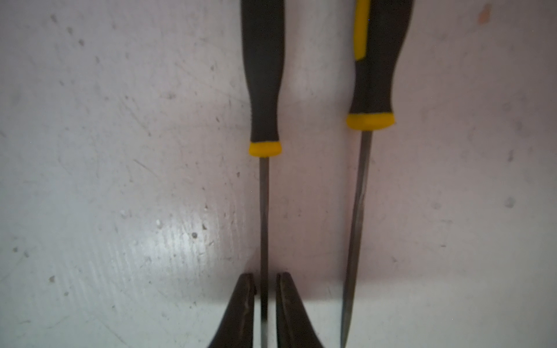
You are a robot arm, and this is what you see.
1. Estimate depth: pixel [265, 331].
About 104mm.
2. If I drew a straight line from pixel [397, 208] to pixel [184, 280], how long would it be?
Roughly 109mm.
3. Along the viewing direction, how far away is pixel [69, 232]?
91mm.
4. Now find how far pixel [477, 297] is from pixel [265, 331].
They're about 114mm apart.
